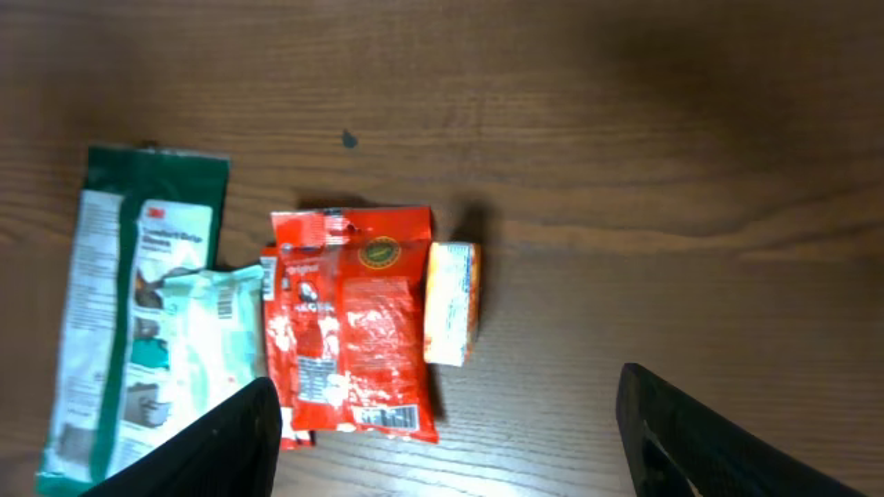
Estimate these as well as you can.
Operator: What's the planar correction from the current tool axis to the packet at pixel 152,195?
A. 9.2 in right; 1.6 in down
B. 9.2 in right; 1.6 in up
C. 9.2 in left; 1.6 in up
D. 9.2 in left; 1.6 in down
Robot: D
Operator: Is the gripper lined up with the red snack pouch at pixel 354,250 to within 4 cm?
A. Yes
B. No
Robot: B
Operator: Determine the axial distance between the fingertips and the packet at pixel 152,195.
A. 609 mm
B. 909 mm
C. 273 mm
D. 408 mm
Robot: C
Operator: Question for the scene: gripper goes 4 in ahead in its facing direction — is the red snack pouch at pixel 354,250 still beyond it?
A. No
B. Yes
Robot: B
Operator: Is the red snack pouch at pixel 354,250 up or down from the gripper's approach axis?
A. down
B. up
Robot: A
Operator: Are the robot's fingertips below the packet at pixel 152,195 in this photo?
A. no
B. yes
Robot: B
